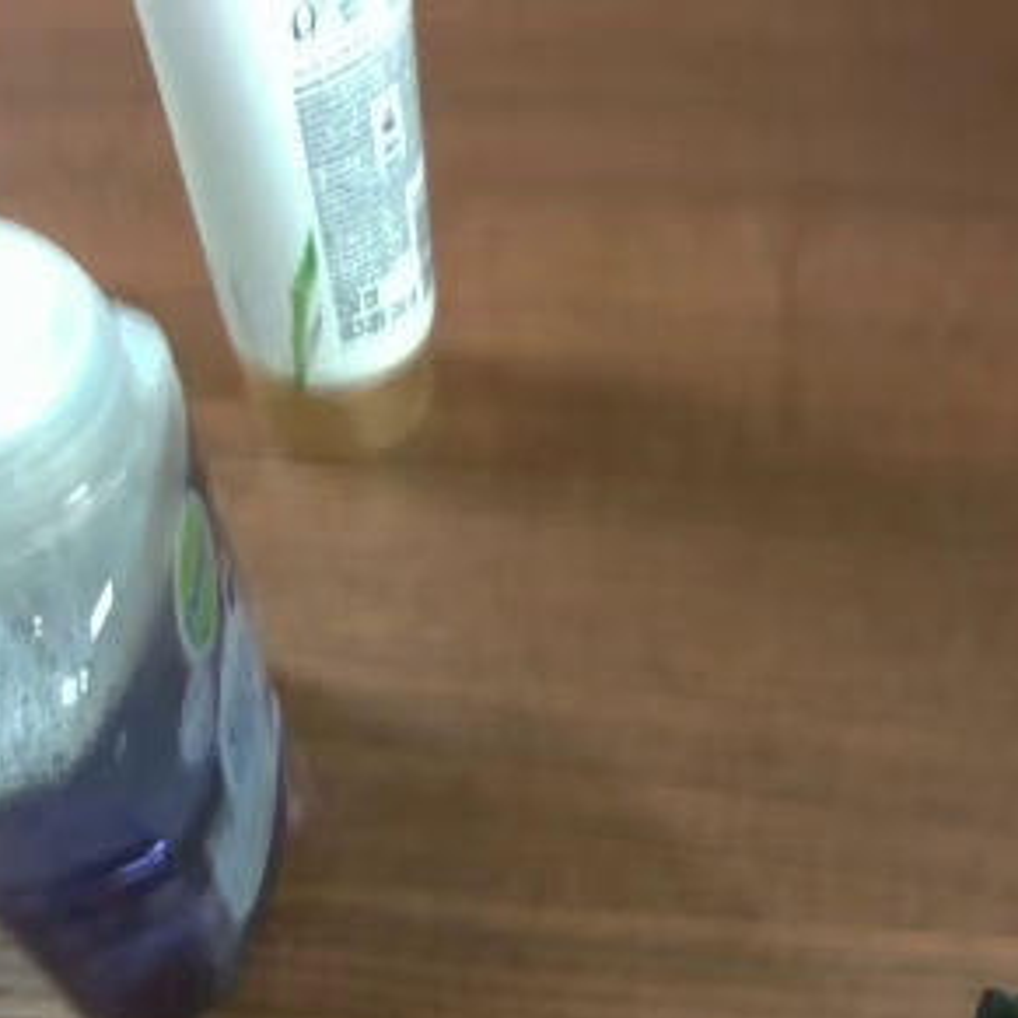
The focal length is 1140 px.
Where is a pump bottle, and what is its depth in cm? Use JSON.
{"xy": [26, 631], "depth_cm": 12.8}
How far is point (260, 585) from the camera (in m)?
0.260
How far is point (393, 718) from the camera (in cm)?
23.9
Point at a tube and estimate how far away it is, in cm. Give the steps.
Pixel: (295, 194)
Opposite edges: (201, 231), (428, 212)
Apparent size = √((428 − 201)² + (231 − 212)²) = 228 px
Physical size ≈ 4.7 cm
Distance from the camera = focal length × physical size / apparent size = 1140 × 4.7 / 228 = 23.5 cm
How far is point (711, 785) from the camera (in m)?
0.226
